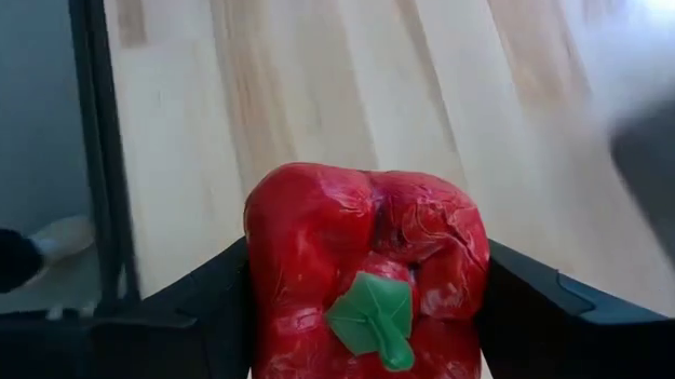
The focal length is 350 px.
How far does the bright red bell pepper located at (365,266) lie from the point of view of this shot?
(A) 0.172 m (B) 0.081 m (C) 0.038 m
B
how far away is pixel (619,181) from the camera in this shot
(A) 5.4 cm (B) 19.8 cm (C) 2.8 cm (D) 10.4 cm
B
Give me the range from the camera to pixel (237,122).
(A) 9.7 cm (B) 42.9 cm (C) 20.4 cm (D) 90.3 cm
C
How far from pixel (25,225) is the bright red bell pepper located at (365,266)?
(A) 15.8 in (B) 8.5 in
B
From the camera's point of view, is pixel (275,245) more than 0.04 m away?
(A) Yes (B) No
A
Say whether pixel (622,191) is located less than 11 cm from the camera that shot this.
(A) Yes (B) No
B
